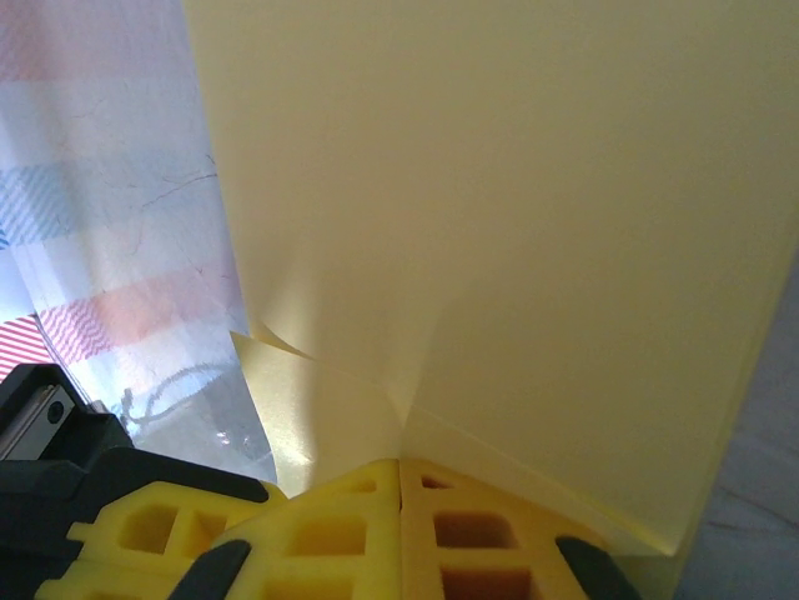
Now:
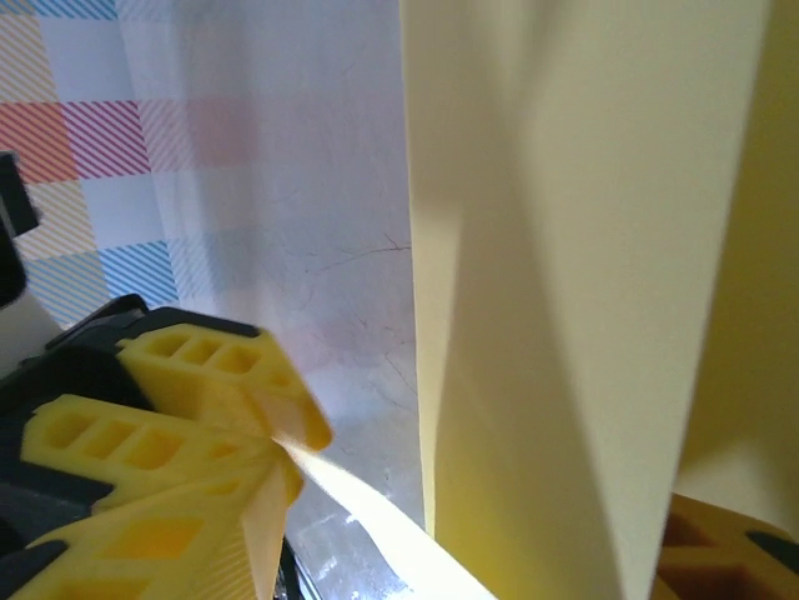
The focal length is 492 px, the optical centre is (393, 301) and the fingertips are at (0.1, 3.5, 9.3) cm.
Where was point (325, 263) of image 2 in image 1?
[148, 196]
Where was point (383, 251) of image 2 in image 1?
[208, 178]
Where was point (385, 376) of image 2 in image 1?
[229, 333]
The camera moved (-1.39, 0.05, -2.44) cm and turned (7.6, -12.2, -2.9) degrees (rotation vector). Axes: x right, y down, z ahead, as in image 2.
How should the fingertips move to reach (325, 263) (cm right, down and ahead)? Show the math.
Match in image 1: (148, 196)
Lens distortion: small
With the camera's turn undone = (148, 196) rotated by (-7.6, 12.2, 2.9) degrees = (275, 260)
Disparity in x = 275 - 325 = -50 px
Pixels from centre = 275 - 393 = -118 px
Depth = (focal length * move right - pixels from centre * move ahead) / disparity = (492 * (-1.39) - (-118) * (-2.44)) / (-50) = (-683.88 - 287.92) / (-50) = -971.8 / (-50) = 19.4 cm
Right of the camera = (x - centre x) * depth / focal length = (325 - 393) * 19.4 / 492 = -2.7 cm
Down from the camera = (y - centre y) * depth / focal length = (263 - 301) * 19.4 / 492 = -1.5 cm
From the fingertips = (right, down, depth) - fingertips = (-2.7, -1.5, 19.4) - (0.1, 3.5, 9.3) = (-2.8, -5.0, 10.1) cm
Between the fingers? no
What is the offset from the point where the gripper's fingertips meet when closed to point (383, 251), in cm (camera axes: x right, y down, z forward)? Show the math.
Match in image 1: (208, 178)
Lens distortion: small
With the camera's turn undone = (208, 178) rotated by (-7.6, 12.2, 2.9) degrees = (328, 244)
Disparity in x = 328 - 383 = -55 px
Pixels from centre = 328 - 393 = -65 px
Depth = (focal length * move right - pixels from centre * move ahead) / disparity = (492 * (-1.39) - (-65) * (-2.44)) / (-55) = (-683.88 - 158.6) / (-55) = -842.48 / (-55) = 15.3 cm
Right of the camera = (x - centre x) * depth / focal length = (383 - 393) * 15.3 / 492 = -0.3 cm
Down from the camera = (y - centre y) * depth / focal length = (251 - 301) * 15.3 / 492 = -1.6 cm
From the fingertips = (right, down, depth) - fingertips = (-0.3, -1.6, 15.3) - (0.1, 3.5, 9.3) = (-0.4, -5.1, 6.0) cm
Between the fingers? no
